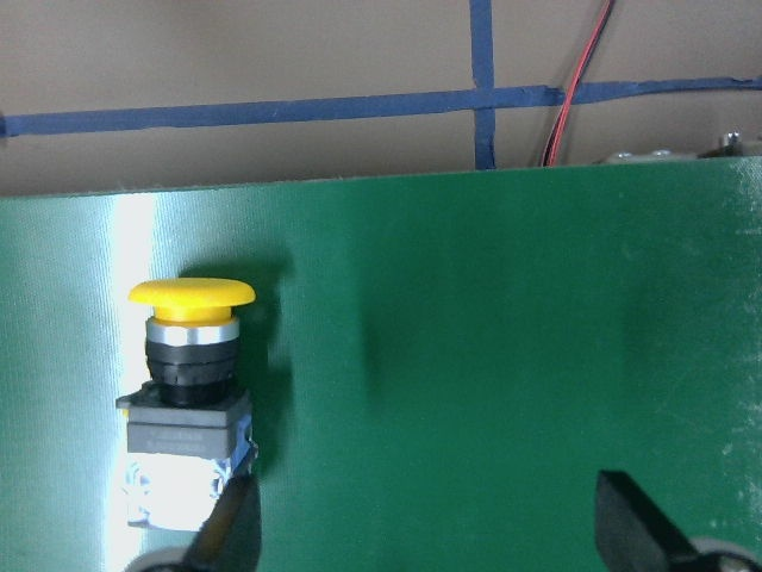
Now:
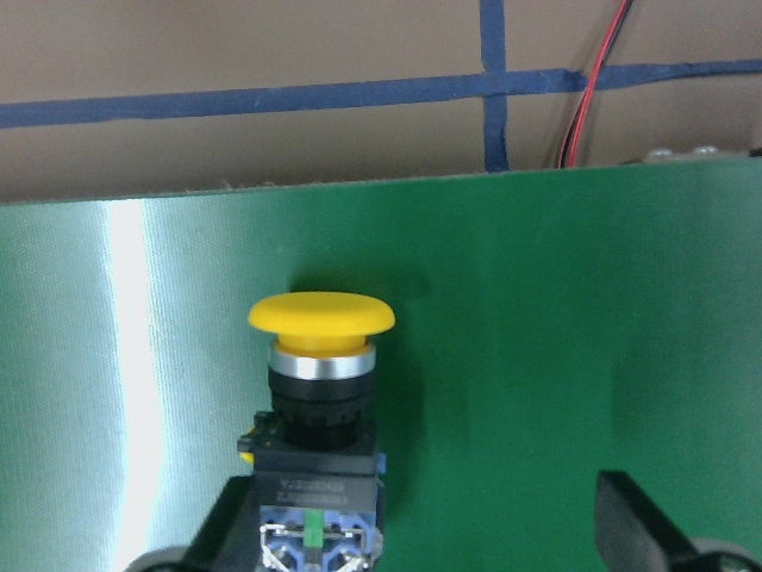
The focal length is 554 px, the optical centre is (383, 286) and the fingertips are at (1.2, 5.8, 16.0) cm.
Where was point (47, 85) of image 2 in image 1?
[91, 97]
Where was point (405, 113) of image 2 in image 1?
[405, 124]
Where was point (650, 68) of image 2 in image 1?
[621, 85]
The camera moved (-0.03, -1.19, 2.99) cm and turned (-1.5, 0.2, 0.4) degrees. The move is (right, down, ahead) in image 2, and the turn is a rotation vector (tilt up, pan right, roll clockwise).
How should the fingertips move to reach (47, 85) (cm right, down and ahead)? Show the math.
Match in image 1: (91, 97)
Lens distortion: small
Corrected for the turn = (91, 97) rotated by (1.5, -0.2, -0.4) degrees = (84, 82)
Parallax in x = 84 - 47 = 37 px
Pixels from centre = 84 - 383 = -299 px
Depth = (focal length * move right - pixels from centre * move ahead) / parallax = (554 * (-0.03) - (-299) * 2.99) / 37 = (-16.62 - (-894.01)) / 37 = 877.39 / 37 = 23.7 cm
Right of the camera = (x - centre x) * depth / focal length = (47 - 383) * 23.7 / 554 = -14.4 cm
Down from the camera = (y - centre y) * depth / focal length = (85 - 286) * 23.7 / 554 = -8.6 cm
From the fingertips = (right, down, depth) - fingertips = (-14.4, -8.6, 23.7) - (1.2, 5.8, 16.0) = (-15.6, -14.4, 7.7) cm
Would the fingertips close on that exact spot? no
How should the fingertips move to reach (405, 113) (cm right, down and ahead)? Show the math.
Match in image 1: (405, 124)
Lens distortion: small
Corrected for the turn = (405, 124) rotated by (1.5, -0.2, -0.4) degrees = (402, 108)
Parallax in y = 108 - 113 = -5 px, too small to triangulate
Depth ≈ 23.7 cm
Right of the camera = (x - centre x) * depth / focal length = (405 - 383) * 23.7 / 554 = 0.9 cm
Down from the camera = (y - centre y) * depth / focal length = (113 - 286) * 23.7 / 554 = -7.4 cm
From the fingertips = (right, down, depth) - fingertips = (0.9, -7.4, 23.7) - (1.2, 5.8, 16.0) = (-0.3, -13.2, 7.7) cm
Would the fingertips close on that exact spot? no
